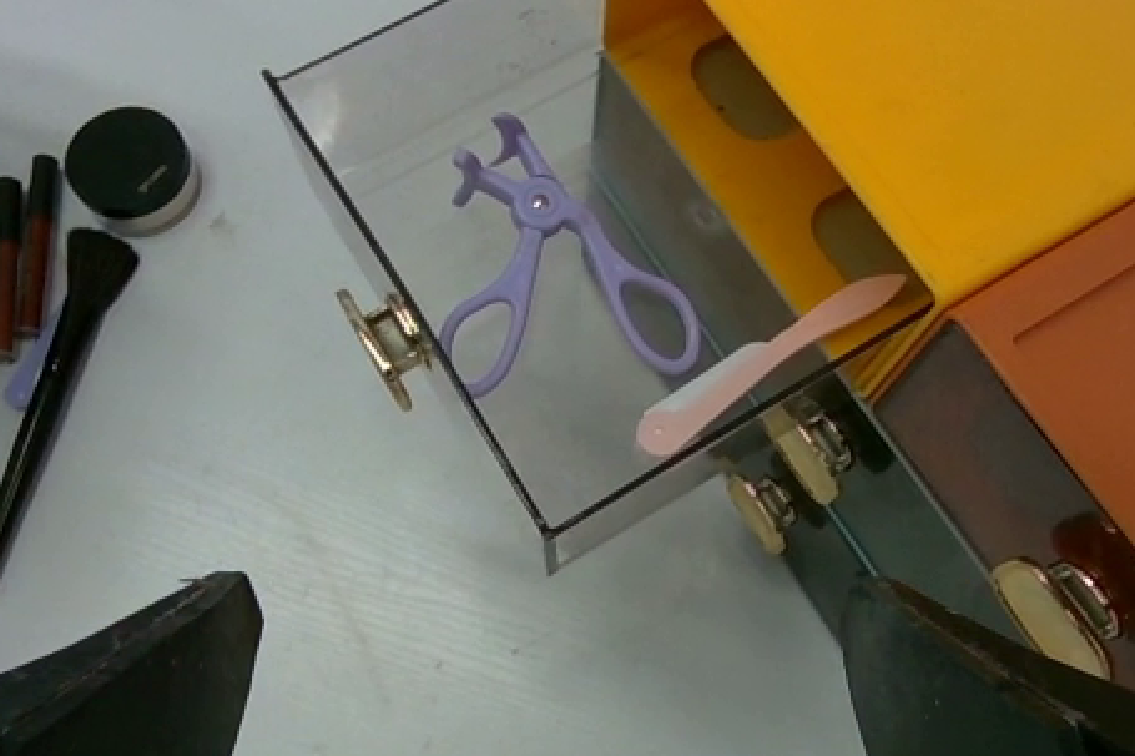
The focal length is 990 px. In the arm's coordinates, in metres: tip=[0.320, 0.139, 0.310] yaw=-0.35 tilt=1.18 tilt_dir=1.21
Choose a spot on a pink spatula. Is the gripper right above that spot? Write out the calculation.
Pink spatula: pixel (757, 368)
Where the gripper would land: (540, 723)
Gap right in the image ≈ 0.069 m
Gap up in the image ≈ 0.099 m
Image right, in the arm's axes = (cos(yaw), sin(yaw)) = (cos(-0.35), sin(-0.35)) = (0.939, -0.343)
Image up, in the arm's axes = (-sin(yaw), cos(yaw)) = (0.343, 0.939)
Move = gap right · image right + gap up · image up = 0.069 · (0.939, -0.343) + 0.099 · (0.343, 0.939) = (0.099, 0.069) m
Goal = tip + move = (0.320, 0.139) + (0.099, 0.069) = (0.419, 0.208) m
Length of the move = √(0.099² + 0.069²) = 0.121 m
Lined up (within 0.02 m)? 0.121 ≥ 0.02, so no
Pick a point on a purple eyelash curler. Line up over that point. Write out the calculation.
Purple eyelash curler: pixel (540, 205)
Where the gripper would land: (540, 723)
Gap right in the image ≈ 0.000 m
Gap up in the image ≈ 0.151 m
Image right, in the arm's axes = (cos(yaw), sin(yaw)) = (cos(-0.35), sin(-0.35)) = (0.939, -0.343)
Image up, in the arm's axes = (-sin(yaw), cos(yaw)) = (0.343, 0.939)
Move = gap right · image right + gap up · image up = 0.000 · (0.939, -0.343) + 0.151 · (0.343, 0.939) = (0.052, 0.142) m
Goal = tip + move = (0.320, 0.139) + (0.052, 0.142) = (0.372, 0.281) m
Length of the move = √(0.052² + 0.142²) = 0.151 m
Lined up to begin with (within 0.02 m)? 0.151 ≥ 0.02, so no
